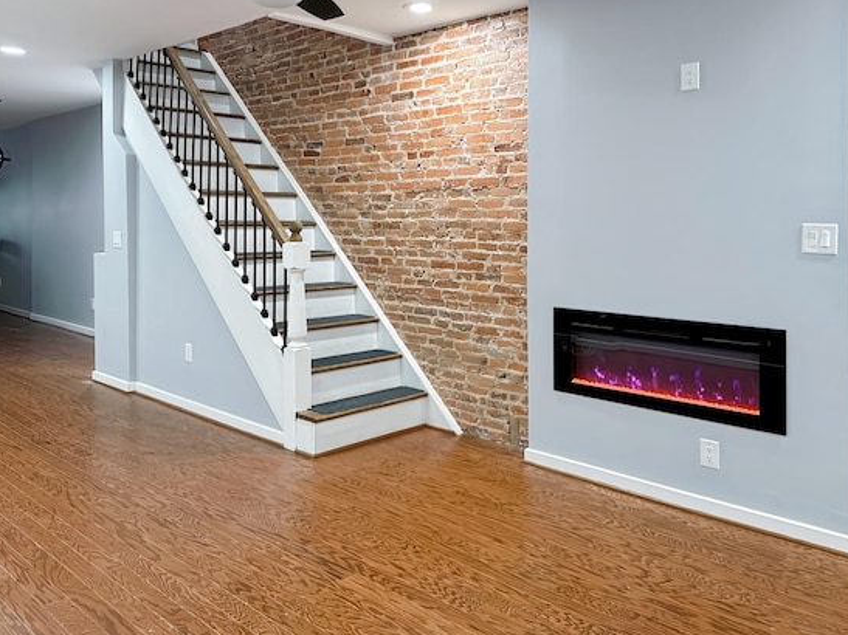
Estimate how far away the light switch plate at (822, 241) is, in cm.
310.8
